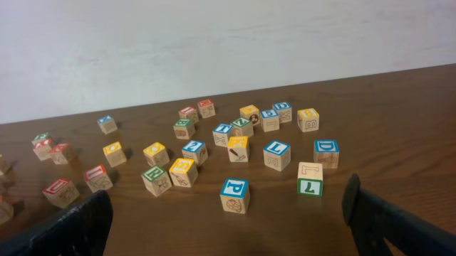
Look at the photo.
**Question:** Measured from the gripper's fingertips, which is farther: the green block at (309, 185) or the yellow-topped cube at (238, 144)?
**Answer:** yellow-topped cube

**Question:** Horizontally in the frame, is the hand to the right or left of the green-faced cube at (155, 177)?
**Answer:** right

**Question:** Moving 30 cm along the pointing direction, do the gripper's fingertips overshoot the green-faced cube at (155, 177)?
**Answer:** Yep.

